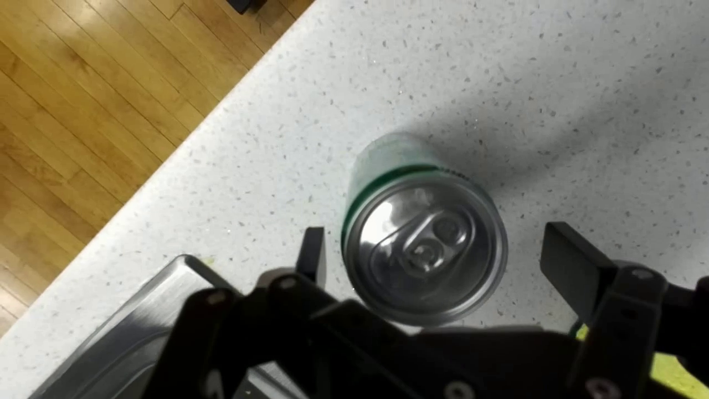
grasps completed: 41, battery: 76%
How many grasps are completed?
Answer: 41 grasps are completed.
I want to know how far the green can at (424, 244) is from the camera. [mm]
Answer: 130 millimeters
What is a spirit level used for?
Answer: A spirit level is used to check whether a surface is level or upright.
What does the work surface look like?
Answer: It is a white surface with small grey and brown speckles.
Can you tell if pixel (110, 116) is more than 1900 millimeters away from the camera? Answer yes or no.
Answer: no
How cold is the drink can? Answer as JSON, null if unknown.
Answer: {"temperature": null, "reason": "can't tell from a photo"}
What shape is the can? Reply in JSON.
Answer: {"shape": "cylinder"}
